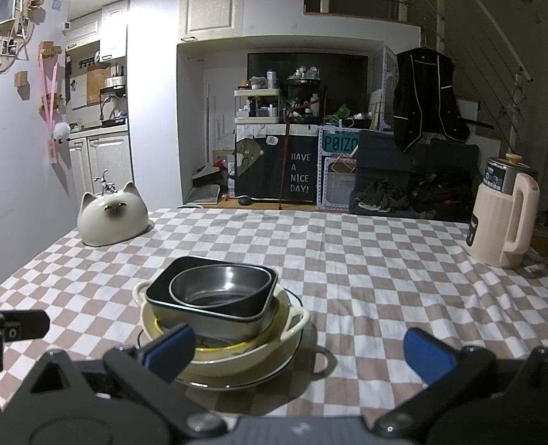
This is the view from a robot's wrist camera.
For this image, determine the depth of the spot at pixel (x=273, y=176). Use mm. Maybe 2284 millimeters.
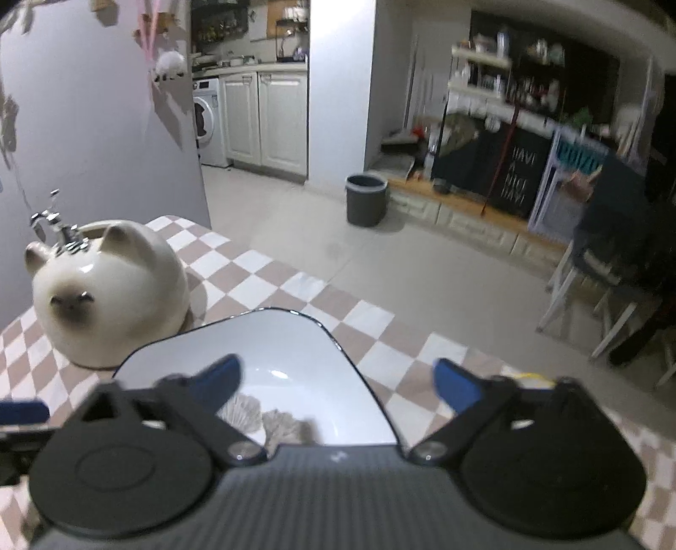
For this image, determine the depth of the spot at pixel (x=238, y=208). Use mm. Maybe 1958 millimeters.
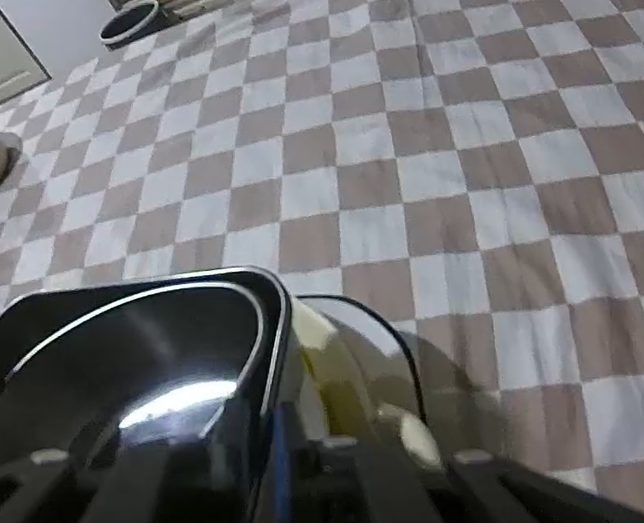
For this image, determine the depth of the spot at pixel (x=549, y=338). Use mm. Maybe 276 millimeters.
